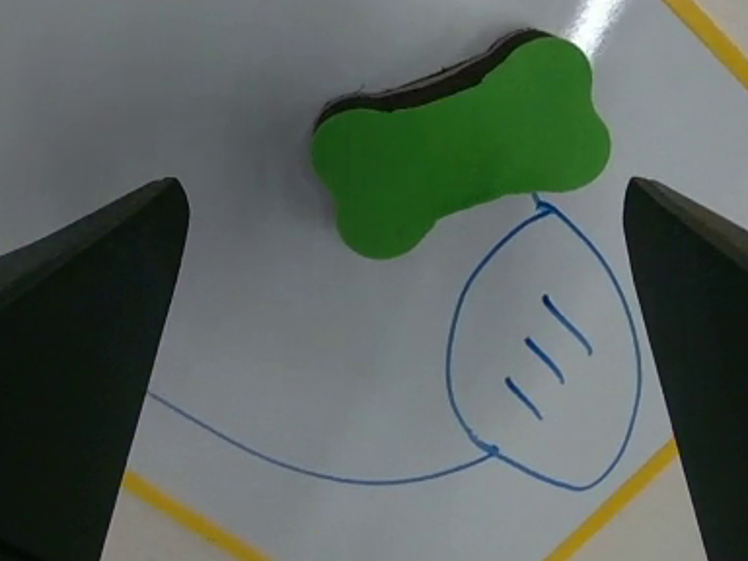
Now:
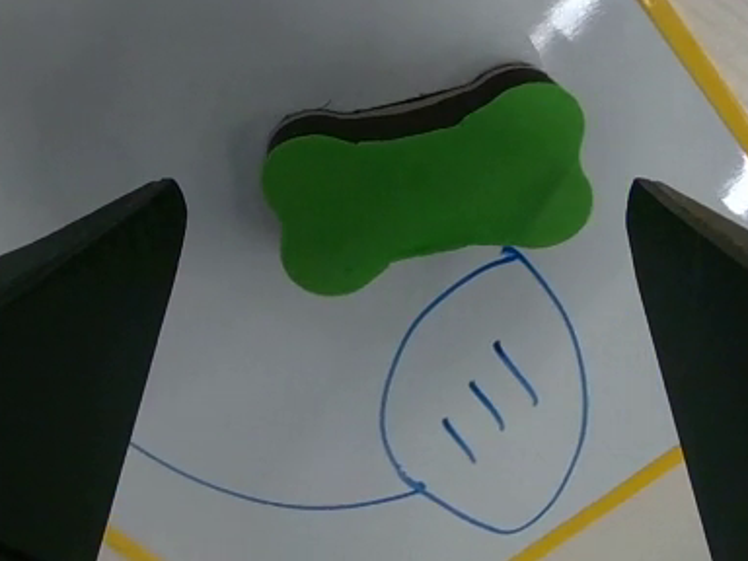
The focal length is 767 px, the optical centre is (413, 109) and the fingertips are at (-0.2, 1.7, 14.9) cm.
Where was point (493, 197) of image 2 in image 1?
[518, 149]
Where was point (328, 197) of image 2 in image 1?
[372, 164]
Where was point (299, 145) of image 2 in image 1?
[339, 120]
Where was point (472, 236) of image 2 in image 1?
[505, 186]
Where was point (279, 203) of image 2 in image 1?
[329, 177]
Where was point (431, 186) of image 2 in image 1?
[463, 143]
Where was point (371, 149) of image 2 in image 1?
[403, 116]
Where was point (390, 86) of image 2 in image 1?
[416, 64]
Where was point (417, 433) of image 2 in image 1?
[483, 395]
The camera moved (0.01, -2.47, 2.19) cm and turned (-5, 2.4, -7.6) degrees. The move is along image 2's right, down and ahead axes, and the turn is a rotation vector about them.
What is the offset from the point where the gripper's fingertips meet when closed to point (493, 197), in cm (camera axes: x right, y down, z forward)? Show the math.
In image 1: (518, 149)
Lens distortion: small
Without the rotation = (518, 149) rotated by (5, -2.4, 7.6) degrees = (484, 94)
Parallax in y = 94 - 197 = -103 px
Pixels from centre = 94 - 109 = -15 px
Depth = (focal length · move down - pixels from centre · move ahead) / parallax = (767 · (-2.47) - (-15) · 2.19) / (-103) = (-1894.49 - (-32.85)) / (-103) = -1861.64 / (-103) = 18.1 cm
Right of the camera = (x - centre x) · depth / focal length = (493 - 413) · 18.1 / 767 = 1.9 cm
Down from the camera = (y - centre y) · depth / focal length = (197 - 109) · 18.1 / 767 = 2.1 cm
Offset = (right, down, depth) - fingertips = (1.9, 2.1, 18.1) - (-0.2, 1.7, 14.9) = (2.1, 0.4, 3.2) cm
Would the fingertips close on that exact spot? no
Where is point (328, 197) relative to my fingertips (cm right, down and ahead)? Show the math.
In image 1: (372, 164)
Lens distortion: small
Without the rotation = (372, 164) rotated by (5, -2.4, 7.6) degrees = (337, 89)
Parallax in y = 89 - 197 = -108 px
Pixels from centre = 89 - 109 = -20 px
Depth = (focal length · move down - pixels from centre · move ahead) / parallax = (767 · (-2.47) - (-20) · 2.19) / (-108) = (-1894.49 - (-43.8)) / (-108) = -1850.69 / (-108) = 17.1 cm
Right of the camera = (x - centre x) · depth / focal length = (328 - 413) · 17.1 / 767 = -1.9 cm
Down from the camera = (y - centre y) · depth / focal length = (197 - 109) · 17.1 / 767 = 2.0 cm
Offset = (right, down, depth) - fingertips = (-1.9, 2.0, 17.1) - (-0.2, 1.7, 14.9) = (-1.7, 0.3, 2.2) cm
Would the fingertips close on that exact spot? no
